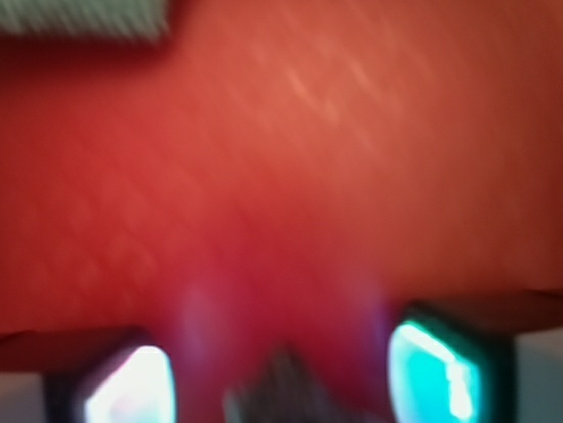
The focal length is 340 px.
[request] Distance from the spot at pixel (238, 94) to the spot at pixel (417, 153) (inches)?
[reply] Around 1.4 in
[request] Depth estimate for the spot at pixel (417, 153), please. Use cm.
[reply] Around 6.5 cm
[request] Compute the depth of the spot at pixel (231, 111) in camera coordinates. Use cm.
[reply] Around 6.6 cm
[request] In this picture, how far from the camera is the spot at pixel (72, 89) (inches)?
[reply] Around 2.7 in
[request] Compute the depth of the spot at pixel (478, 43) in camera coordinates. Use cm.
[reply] Around 6.3 cm
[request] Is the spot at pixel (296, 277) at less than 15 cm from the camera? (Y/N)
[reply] Y
